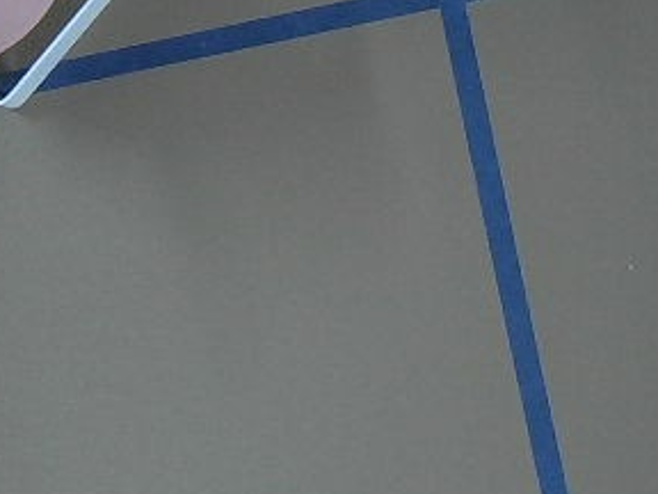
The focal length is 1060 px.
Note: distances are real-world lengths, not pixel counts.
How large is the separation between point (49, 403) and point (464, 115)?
0.190m

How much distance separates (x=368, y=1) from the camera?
39.7cm

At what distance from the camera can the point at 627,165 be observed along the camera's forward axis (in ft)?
1.283

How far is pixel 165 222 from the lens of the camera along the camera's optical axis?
405 millimetres

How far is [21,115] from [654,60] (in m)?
0.239

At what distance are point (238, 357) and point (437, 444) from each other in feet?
0.267

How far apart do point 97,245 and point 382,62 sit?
12.8cm

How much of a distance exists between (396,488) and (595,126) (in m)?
0.155

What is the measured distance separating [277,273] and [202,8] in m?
0.104

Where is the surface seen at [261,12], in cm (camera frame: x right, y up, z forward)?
(-2.5, 8.8, 40.1)

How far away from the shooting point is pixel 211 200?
1.325 ft

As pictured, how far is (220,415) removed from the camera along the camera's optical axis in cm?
40.5

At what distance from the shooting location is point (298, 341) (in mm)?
402

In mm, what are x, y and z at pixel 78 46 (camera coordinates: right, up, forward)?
(-94, 75, 406)

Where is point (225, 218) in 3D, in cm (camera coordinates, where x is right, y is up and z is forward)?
(-3.9, 1.1, 40.4)

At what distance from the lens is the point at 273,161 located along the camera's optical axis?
0.402m

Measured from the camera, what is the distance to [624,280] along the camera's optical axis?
0.392 meters

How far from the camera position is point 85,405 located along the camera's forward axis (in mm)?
409
